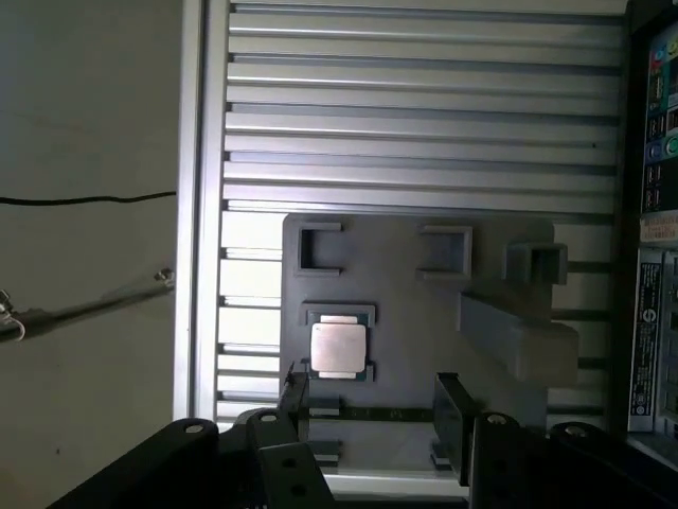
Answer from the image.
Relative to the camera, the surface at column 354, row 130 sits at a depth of 0.339 m.
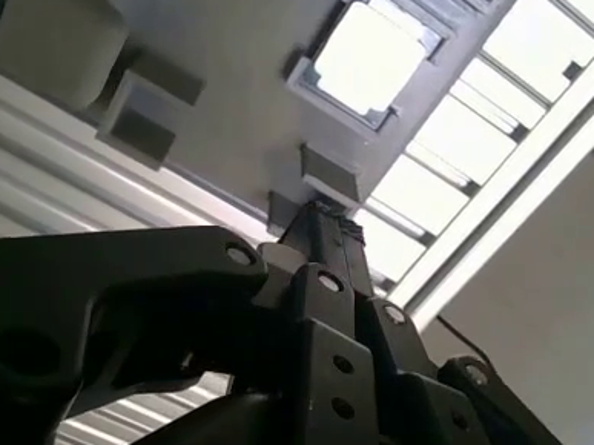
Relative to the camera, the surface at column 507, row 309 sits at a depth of 1.412 m.
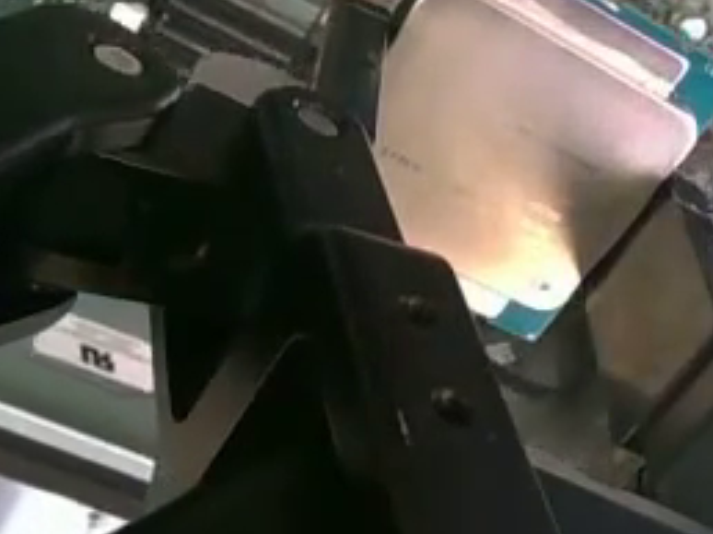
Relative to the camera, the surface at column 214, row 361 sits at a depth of 0.104 m.
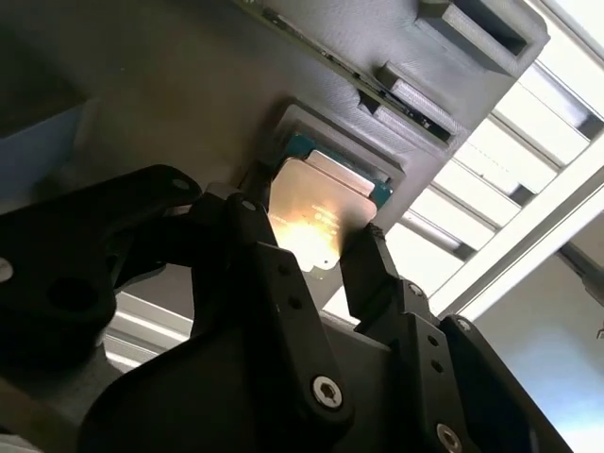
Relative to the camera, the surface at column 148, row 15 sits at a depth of 0.136 m.
